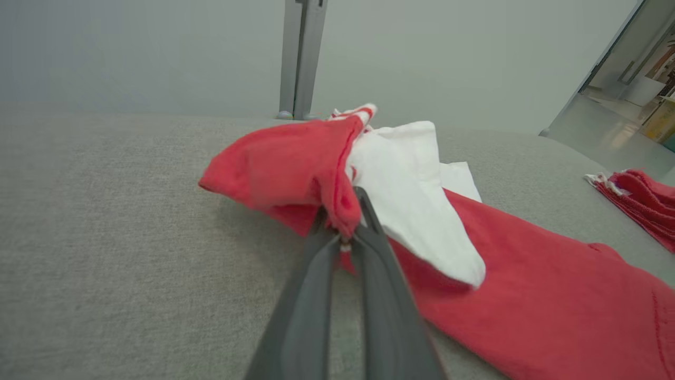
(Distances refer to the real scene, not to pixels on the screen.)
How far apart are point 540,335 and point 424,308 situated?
71 mm

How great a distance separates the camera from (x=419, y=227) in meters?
0.14

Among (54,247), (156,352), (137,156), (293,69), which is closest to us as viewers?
(156,352)

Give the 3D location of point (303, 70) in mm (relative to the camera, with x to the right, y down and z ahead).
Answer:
(-75, -248, 567)

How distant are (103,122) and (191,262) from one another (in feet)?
0.68

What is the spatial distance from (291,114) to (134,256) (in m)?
0.52

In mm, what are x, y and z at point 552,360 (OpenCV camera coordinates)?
(117, 97, 132)

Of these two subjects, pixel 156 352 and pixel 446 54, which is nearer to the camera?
pixel 156 352

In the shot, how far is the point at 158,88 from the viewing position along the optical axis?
0.50 m

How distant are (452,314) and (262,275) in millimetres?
110

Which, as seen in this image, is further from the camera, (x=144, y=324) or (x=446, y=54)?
(x=446, y=54)

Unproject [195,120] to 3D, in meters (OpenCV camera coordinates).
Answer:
(-0.156, -0.069, 0.279)

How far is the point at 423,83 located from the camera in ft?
2.21

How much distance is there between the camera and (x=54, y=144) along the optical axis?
0.20 meters

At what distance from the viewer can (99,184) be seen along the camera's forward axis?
0.18 m

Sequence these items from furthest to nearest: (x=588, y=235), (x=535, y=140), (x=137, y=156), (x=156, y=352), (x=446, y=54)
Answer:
(x=446, y=54)
(x=535, y=140)
(x=588, y=235)
(x=137, y=156)
(x=156, y=352)

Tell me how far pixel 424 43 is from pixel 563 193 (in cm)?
45.9

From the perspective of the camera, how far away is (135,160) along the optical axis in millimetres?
203

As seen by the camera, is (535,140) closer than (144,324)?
No

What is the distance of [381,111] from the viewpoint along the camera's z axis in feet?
2.26

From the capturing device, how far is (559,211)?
273 millimetres

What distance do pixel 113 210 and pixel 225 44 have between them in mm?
438

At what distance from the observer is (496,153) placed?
366 mm
